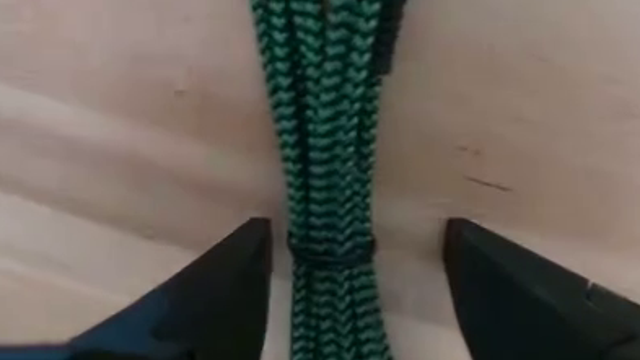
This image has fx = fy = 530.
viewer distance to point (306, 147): 4 inches.
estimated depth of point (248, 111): 4 inches.
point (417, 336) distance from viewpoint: 5 inches.
